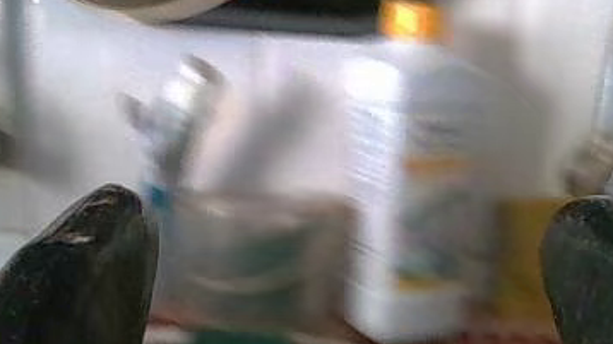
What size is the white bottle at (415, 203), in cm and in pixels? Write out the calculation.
Physical span ≈ 22.8 cm
Opposite edges: (415, 0), (415, 341)
Span in pixels = 341 - 0 = 341 px
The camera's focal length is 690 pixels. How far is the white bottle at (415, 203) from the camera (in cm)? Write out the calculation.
Distance from the camera = focal length · physical span / span in pixels = 690 · 22.8 / 341 = 46.1 cm
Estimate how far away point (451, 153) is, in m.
0.45
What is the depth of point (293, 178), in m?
0.55
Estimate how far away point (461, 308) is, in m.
0.49
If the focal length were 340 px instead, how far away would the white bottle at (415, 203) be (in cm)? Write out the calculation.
Distance from the camera = focal length · physical span / span in pixels = 340 · 22.8 / 341 = 22.7 cm
